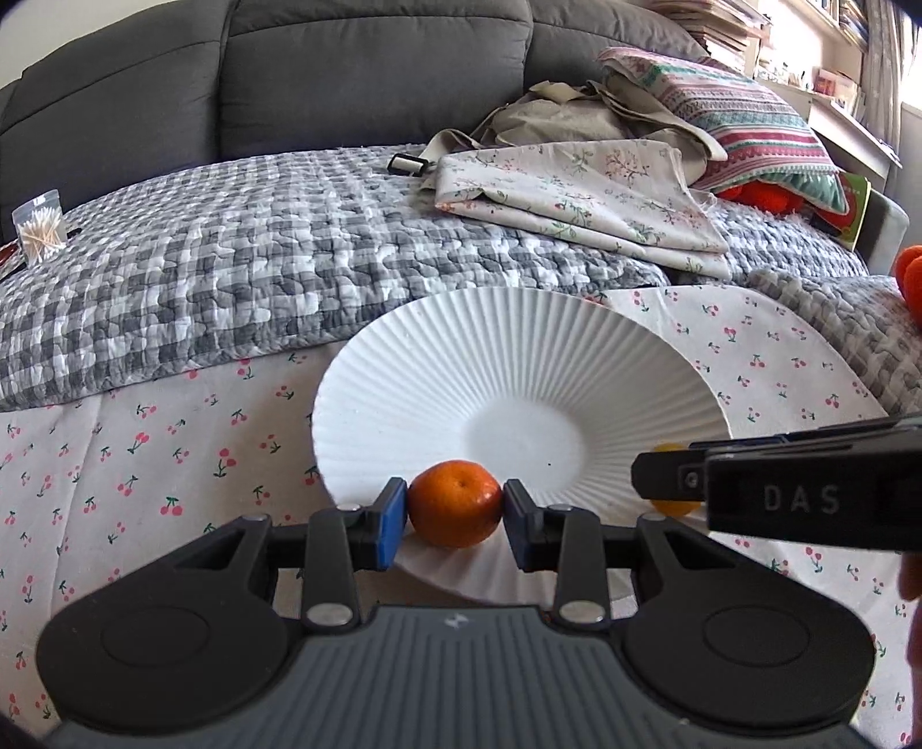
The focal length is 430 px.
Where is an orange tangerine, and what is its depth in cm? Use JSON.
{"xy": [454, 510], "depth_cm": 13.6}
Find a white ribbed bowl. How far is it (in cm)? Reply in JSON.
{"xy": [518, 351], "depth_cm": 27.0}
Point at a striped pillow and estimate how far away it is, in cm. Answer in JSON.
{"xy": [743, 110], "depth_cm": 43.2}
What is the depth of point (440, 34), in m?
0.579
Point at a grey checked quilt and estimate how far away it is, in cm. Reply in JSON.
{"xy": [201, 271], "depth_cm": 27.8}
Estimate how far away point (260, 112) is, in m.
0.579
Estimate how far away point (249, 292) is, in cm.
27.8
